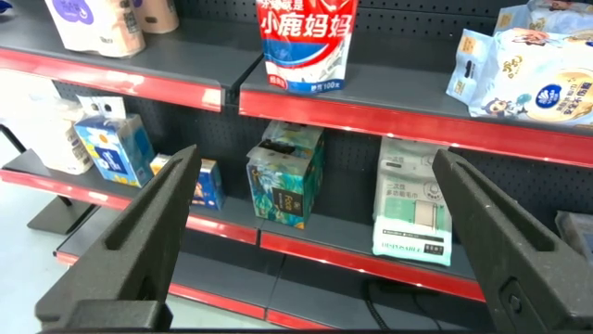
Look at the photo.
**Measure the width of the teal box at (114,137) from the image. Give it in centimetres.**
14.6cm

**How far does the white-green pack at (412,216) lie from the point of view of this shot, in centimetres?**
71.0cm

**Find the depth of the teal box at (114,137). Give it in centimetres.**
72.4cm

